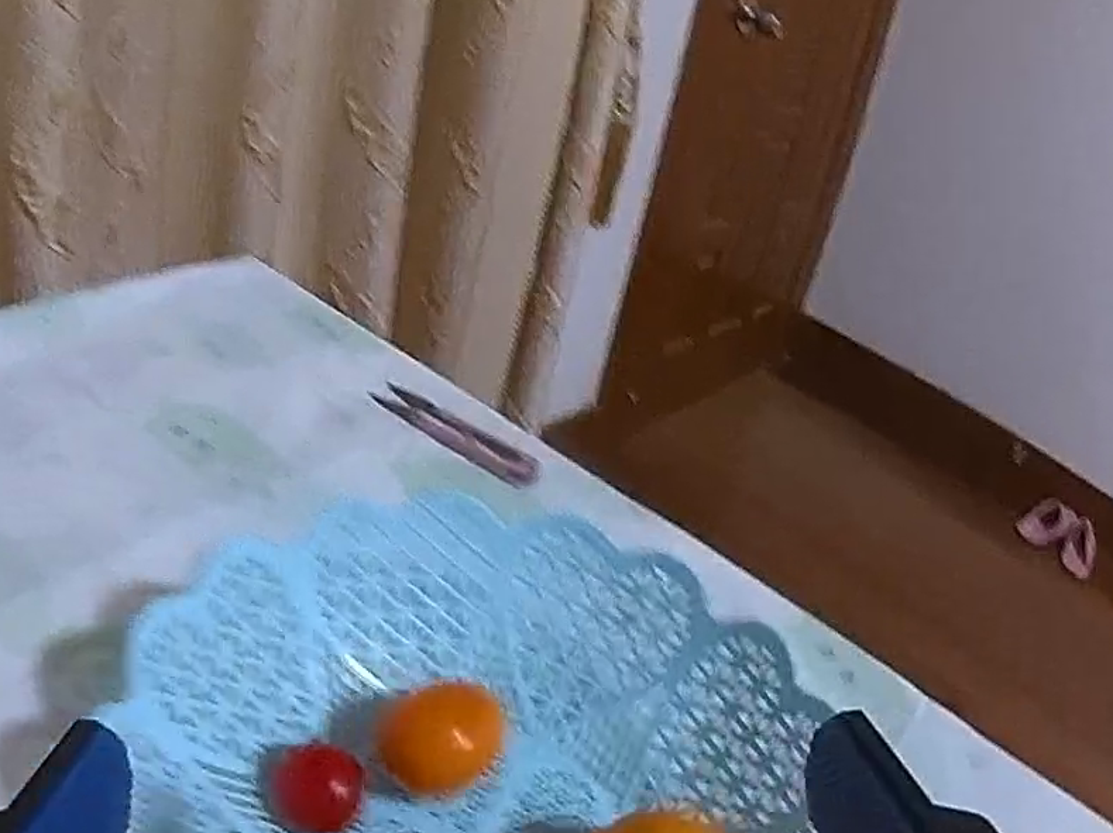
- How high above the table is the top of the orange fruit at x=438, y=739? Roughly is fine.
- approx. 4 cm
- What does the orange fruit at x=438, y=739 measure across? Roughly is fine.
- approx. 4 cm
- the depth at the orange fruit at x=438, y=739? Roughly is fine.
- approx. 24 cm
